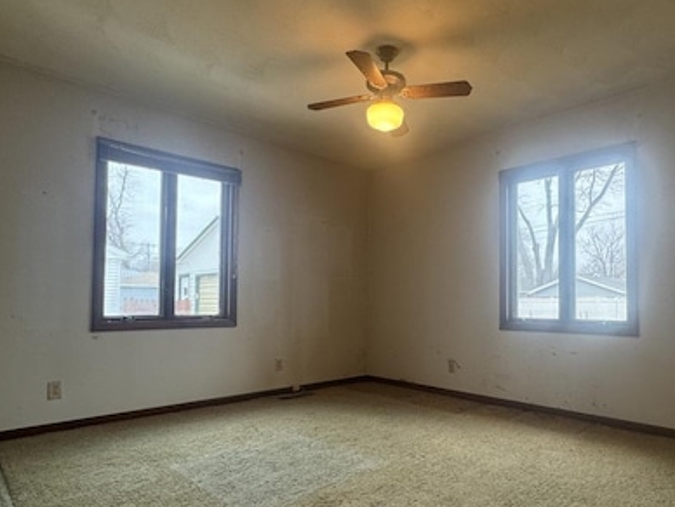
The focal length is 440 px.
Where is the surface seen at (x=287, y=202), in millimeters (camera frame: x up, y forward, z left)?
(500, 4828, 484)

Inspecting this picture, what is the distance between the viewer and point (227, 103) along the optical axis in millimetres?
3890

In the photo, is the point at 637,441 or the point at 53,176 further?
the point at 53,176

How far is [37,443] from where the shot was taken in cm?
308

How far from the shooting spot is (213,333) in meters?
4.18

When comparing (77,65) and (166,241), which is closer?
(77,65)

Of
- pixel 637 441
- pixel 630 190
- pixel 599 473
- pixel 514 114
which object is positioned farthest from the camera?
pixel 514 114

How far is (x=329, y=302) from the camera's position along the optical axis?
16.6 feet

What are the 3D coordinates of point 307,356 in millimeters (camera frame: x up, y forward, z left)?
(-1145, 4820, 302)

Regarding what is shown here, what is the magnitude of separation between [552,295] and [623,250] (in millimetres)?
673

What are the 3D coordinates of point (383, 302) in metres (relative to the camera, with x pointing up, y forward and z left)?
(-0.60, 5.18, -0.58)

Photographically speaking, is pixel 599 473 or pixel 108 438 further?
pixel 108 438

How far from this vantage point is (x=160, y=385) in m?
3.84

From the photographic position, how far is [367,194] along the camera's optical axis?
552 cm

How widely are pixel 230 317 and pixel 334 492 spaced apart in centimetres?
244

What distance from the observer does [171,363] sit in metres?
3.91

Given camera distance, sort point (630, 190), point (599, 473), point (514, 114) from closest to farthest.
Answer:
point (599, 473) < point (630, 190) < point (514, 114)

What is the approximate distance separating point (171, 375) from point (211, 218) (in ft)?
4.81

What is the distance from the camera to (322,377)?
492 centimetres

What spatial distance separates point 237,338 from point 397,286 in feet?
6.05

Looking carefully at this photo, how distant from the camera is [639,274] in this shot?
10.0ft

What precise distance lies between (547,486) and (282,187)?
12.1 ft

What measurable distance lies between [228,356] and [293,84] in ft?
8.04
